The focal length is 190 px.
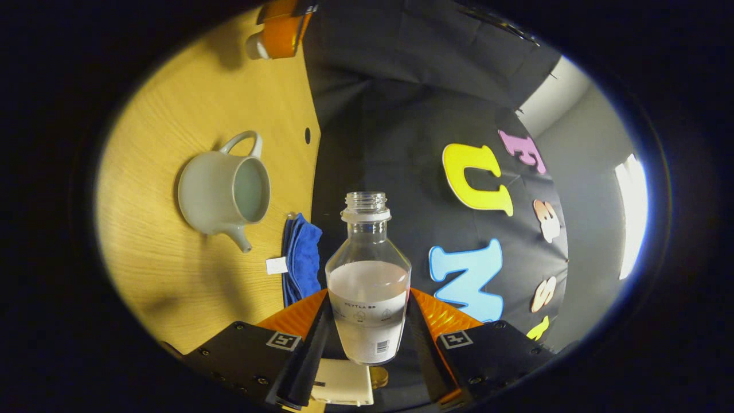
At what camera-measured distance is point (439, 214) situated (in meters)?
0.498

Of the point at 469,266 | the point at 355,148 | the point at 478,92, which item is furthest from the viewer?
the point at 478,92

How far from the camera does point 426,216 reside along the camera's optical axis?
49.4 centimetres

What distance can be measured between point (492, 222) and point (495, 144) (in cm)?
41.0

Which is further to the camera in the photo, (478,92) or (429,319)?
(478,92)

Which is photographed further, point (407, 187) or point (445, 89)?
point (445, 89)

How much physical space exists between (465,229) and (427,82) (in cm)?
78.7

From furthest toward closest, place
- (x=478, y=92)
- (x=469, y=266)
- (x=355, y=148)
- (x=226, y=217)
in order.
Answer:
(x=478, y=92)
(x=355, y=148)
(x=469, y=266)
(x=226, y=217)

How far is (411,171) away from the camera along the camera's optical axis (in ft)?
1.766

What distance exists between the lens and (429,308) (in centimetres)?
9.4

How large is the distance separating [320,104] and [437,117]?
1.514 ft

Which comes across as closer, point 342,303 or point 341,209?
point 342,303

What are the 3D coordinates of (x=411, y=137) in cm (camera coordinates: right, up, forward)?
(14.5, 28.3, 56.6)

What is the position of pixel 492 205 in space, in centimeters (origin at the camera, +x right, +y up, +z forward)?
(41.1, 2.1, 50.8)

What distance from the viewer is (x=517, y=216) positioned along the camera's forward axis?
52.8cm

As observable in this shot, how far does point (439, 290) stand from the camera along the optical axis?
42.6 centimetres

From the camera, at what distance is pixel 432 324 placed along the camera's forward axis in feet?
0.253

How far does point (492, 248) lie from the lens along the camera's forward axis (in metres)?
0.479

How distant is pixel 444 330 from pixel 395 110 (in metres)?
0.737

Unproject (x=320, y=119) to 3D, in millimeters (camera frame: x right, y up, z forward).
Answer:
(-179, 388, 586)

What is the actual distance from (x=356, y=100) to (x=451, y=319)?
0.766 m

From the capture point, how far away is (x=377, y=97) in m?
0.618

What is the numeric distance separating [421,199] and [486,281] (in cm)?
36.0
